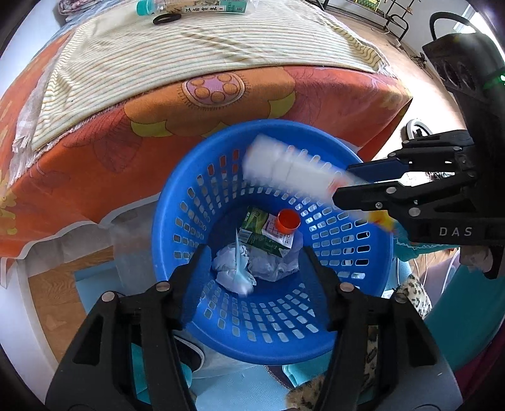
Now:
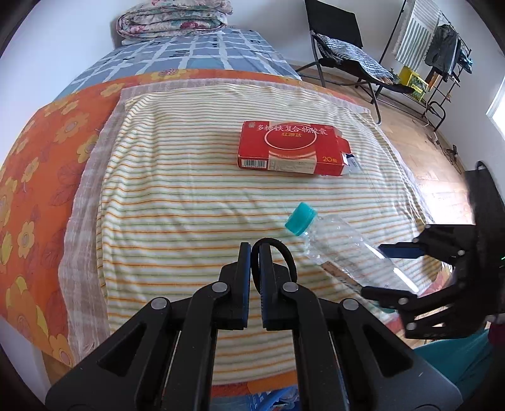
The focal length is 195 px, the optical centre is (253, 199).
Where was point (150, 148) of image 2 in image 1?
[92, 32]
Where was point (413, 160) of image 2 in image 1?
hidden
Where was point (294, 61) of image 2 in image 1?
out of view
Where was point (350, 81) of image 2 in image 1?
out of view
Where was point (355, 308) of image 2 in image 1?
on the gripper
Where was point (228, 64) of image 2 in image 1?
out of view
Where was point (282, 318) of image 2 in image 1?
on the gripper
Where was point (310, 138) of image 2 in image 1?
out of view
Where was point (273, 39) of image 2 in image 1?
out of view
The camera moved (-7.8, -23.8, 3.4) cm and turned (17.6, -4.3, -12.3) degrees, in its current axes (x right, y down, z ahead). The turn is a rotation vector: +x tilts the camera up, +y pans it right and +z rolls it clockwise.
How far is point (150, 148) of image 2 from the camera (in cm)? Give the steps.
Match in image 1: (92, 32)
Lens distortion: too large to triangulate
Depth ≈ 23.8 cm
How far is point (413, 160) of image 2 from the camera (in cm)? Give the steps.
Match in image 1: hidden, so can't triangulate
Depth ≈ 102.2 cm
